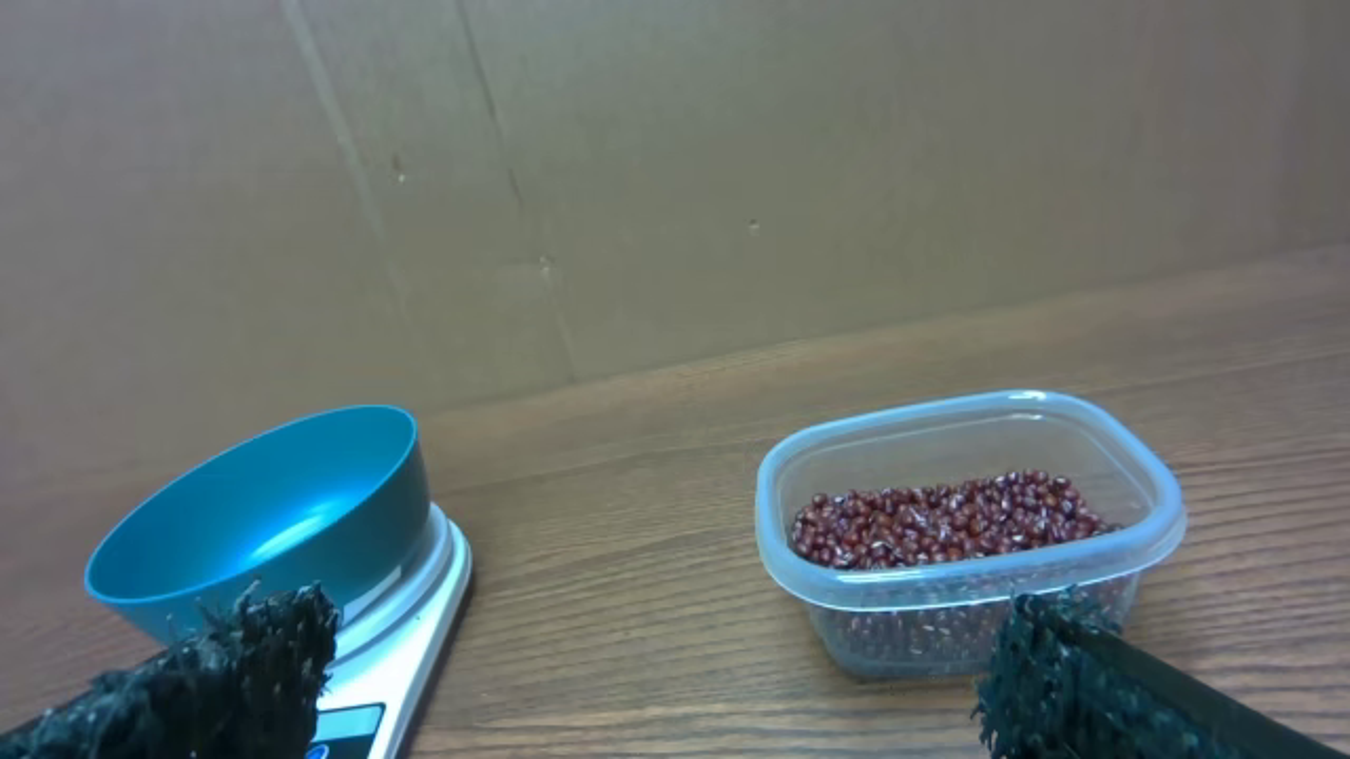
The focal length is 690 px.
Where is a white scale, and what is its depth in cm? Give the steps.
Pixel: (401, 618)
Opposite edges: (344, 620), (437, 659)
Span in pixels = √((437 - 344)² + (659 - 620)²) = 101 px
Physical span ≈ 5.1 cm
Distance = focal length · physical span / span in pixels = 690 · 5.1 / 101 = 34.8 cm
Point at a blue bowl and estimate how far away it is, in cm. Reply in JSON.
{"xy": [298, 513], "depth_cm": 43.4}
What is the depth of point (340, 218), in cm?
61.0
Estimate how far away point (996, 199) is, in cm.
55.1
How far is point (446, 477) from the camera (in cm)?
54.6
